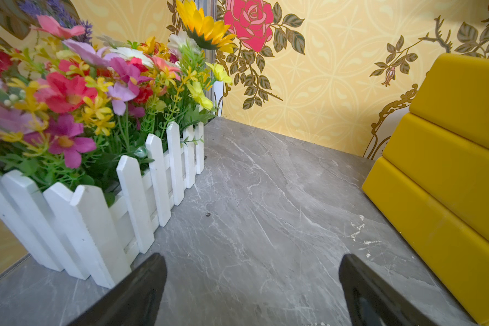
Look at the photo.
The separation between the fingertips and the flower box seen at (x=86, y=238) measures 12.7 cm.
Along the tool axis, the yellow plastic drawer seen at (x=417, y=223) sits beyond the tool tip by 12.8 cm.
To reach the yellow plastic drawer seen at (x=417, y=223), the hand has to go right.
